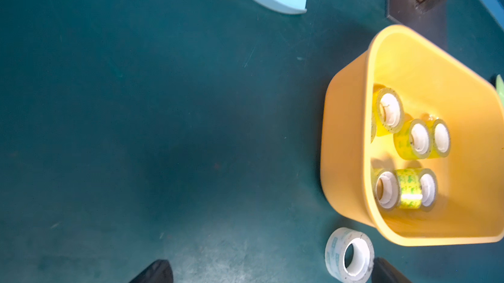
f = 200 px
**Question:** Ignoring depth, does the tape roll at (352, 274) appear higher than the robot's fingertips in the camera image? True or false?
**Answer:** false

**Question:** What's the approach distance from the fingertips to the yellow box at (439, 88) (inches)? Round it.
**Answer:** roughly 7 in

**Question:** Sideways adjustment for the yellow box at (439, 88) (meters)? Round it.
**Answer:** right 0.19 m

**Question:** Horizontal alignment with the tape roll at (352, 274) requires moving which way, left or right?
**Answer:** right

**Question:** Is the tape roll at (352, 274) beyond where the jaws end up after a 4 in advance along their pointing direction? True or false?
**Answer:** false

